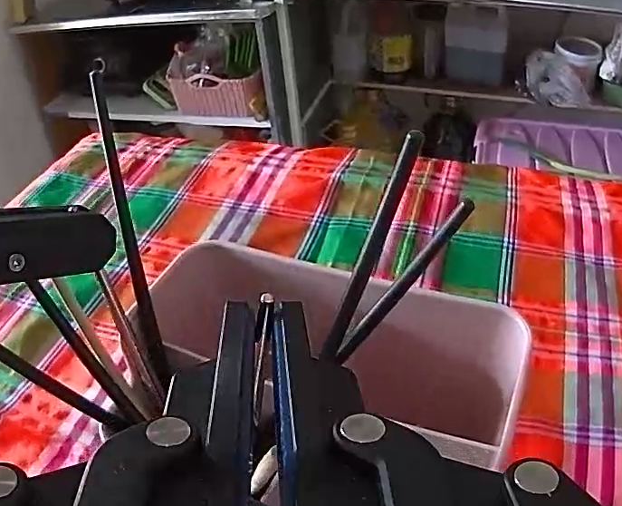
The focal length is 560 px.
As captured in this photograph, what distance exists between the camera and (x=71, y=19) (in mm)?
1162

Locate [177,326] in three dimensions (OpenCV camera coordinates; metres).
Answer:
(-0.057, 0.032, 0.233)

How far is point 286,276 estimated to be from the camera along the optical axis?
0.235m

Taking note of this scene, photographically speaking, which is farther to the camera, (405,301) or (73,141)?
(73,141)

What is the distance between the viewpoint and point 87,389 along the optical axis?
0.345 meters

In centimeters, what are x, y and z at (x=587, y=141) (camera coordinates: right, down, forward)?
(67.2, -24.5, 121.0)

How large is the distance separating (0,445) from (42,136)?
4.353ft

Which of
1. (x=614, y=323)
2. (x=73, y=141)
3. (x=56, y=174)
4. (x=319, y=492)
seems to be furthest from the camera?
(x=73, y=141)

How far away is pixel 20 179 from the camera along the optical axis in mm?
1395

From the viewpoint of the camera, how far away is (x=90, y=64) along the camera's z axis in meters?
1.363

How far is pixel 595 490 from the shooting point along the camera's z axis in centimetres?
26.4

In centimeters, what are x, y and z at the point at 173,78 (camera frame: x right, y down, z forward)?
(-31.9, -40.4, 122.7)

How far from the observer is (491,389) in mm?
211

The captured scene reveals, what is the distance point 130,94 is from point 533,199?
1.151 m

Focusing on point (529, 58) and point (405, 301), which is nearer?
point (405, 301)

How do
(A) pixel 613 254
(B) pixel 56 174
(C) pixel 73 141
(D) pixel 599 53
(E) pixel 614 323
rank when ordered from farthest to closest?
(C) pixel 73 141 → (D) pixel 599 53 → (B) pixel 56 174 → (A) pixel 613 254 → (E) pixel 614 323

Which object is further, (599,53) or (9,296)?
(599,53)

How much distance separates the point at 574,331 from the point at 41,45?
4.798ft

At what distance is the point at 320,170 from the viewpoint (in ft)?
1.709

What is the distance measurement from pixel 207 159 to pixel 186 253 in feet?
1.088

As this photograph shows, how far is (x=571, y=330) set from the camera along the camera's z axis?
13.97 inches

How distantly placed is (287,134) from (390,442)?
121.0 centimetres

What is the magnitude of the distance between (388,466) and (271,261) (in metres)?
0.164
